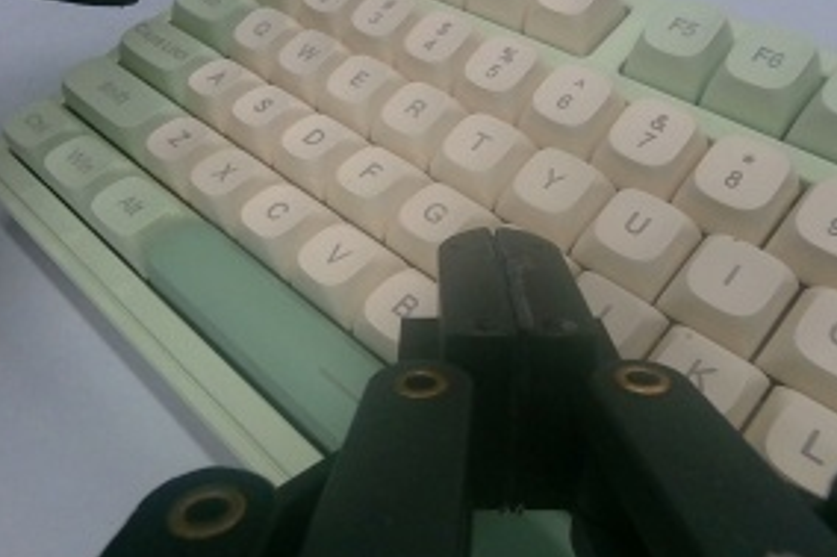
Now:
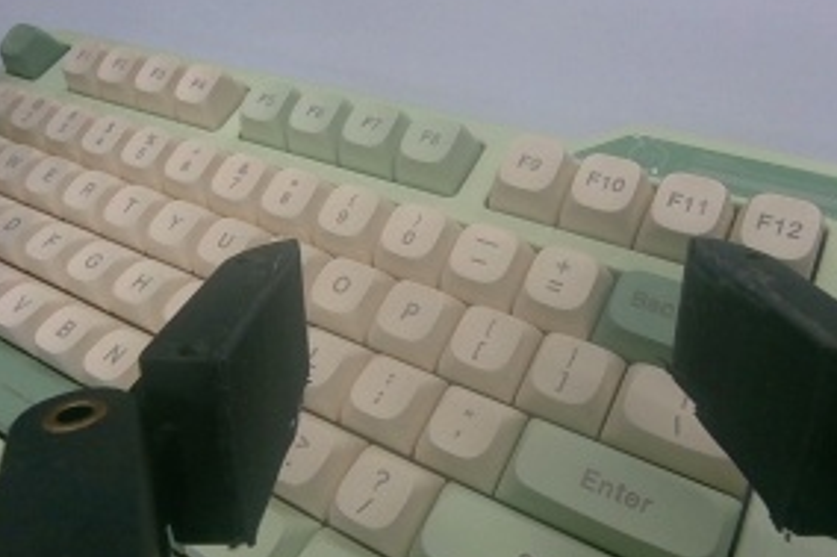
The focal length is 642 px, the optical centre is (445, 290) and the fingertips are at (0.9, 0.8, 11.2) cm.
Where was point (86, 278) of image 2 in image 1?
[428, 237]
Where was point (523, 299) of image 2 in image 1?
out of view
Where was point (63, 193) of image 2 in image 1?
[381, 107]
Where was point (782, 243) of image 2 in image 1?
out of view
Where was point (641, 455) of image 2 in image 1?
out of view
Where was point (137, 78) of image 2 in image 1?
out of view
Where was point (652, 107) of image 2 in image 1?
out of view
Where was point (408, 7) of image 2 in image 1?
out of view
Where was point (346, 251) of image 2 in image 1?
[836, 280]
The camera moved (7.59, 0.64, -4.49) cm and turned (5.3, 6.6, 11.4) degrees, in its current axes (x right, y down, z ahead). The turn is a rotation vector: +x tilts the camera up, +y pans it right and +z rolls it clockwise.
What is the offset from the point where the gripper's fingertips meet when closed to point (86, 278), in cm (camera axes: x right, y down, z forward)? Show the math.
In image 1: (428, 237)
Lens distortion: small
Without the rotation = (428, 237) rotated by (-5.3, -6.6, -11.4) degrees = (350, 308)
Shift in x = 350 − 86 = 264 px
Pixels from centre = 350 − 445 = -95 px
Depth = (focal length × move right − pixels from centre × move ahead) ÷ shift = (642 × 7.59 − (-95) × (-4.49)) ÷ 264 = (4872.78 − 426.55) ÷ 264 = 4446.23 ÷ 264 = 16.8 cm
Right of the camera = (x − centre x) × depth ÷ focal length = (86 − 445) × 16.8 ÷ 642 = -9.4 cm
Down from the camera = (y − centre y) × depth ÷ focal length = (278 − 290) × 16.8 ÷ 642 = -0.3 cm
Offset = (right, down, depth) − fingertips = (-9.4, -0.3, 16.8) − (0.9, 0.8, 11.2) = (-10.3, -1.1, 5.6) cm
Between the fingers? no
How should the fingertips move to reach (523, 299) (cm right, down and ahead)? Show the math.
In image 1: out of view, so can't triangulate
Estimated depth ≈ 13.8 cm
Right of the camera = (x − centre x) × depth ÷ focal length = (523 − 445) × 13.8 ÷ 642 = 1.7 cm
Down from the camera = (y − centre y) × depth ÷ focal length = (299 − 290) × 13.8 ÷ 642 = 0.2 cm
Offset = (right, down, depth) − fingertips = (1.7, 0.2, 13.8) − (0.9, 0.8, 11.2) = (0.8, -0.6, 2.6) cm
Between the fingers? no
